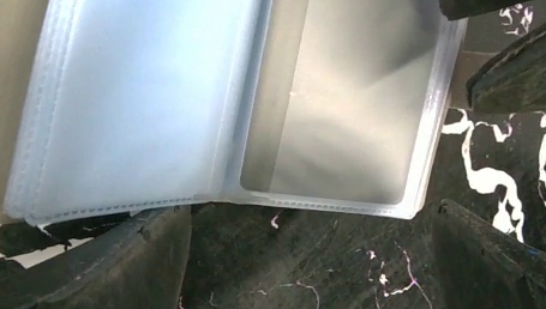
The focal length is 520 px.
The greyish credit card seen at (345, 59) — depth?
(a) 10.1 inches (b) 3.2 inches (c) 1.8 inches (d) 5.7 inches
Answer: d
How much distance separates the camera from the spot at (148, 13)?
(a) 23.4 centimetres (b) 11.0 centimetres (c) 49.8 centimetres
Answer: b
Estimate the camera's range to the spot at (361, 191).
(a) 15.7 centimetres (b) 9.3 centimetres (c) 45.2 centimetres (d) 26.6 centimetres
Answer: a
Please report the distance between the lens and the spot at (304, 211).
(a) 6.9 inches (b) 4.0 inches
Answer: a
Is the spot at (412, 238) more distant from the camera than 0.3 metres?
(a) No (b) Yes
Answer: a
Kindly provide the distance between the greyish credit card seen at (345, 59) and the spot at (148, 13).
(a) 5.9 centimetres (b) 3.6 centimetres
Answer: a
